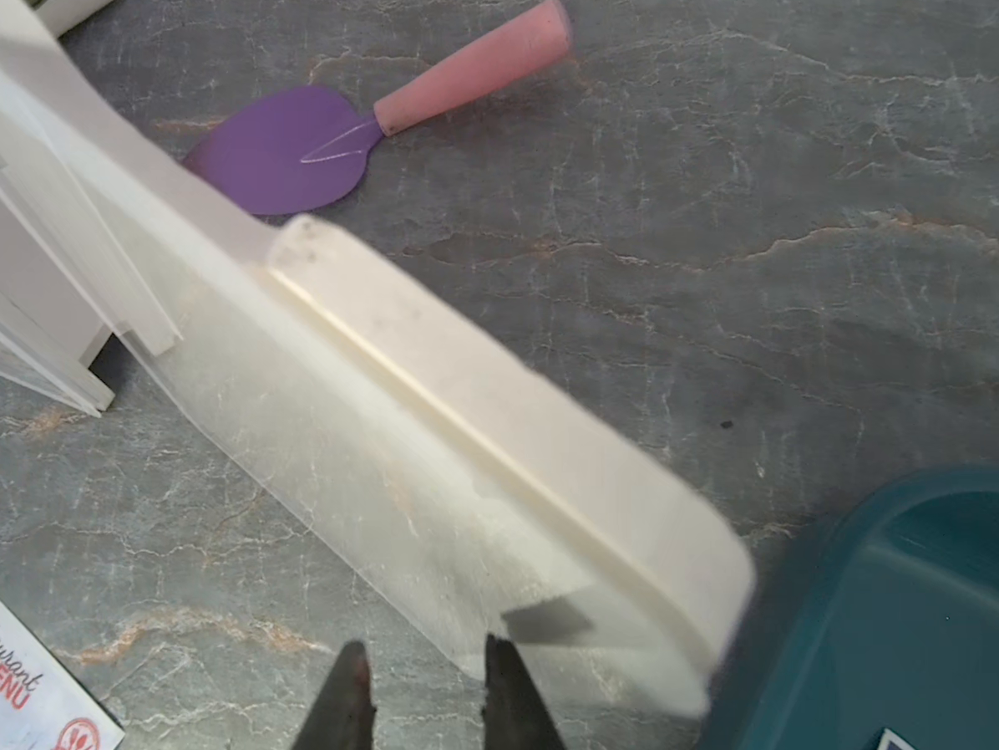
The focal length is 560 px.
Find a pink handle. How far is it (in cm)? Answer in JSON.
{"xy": [531, 43], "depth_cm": 26.7}
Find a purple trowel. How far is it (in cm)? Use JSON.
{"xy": [281, 157], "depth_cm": 30.4}
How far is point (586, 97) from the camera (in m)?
0.295
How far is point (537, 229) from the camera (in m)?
0.281
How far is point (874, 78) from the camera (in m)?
0.276
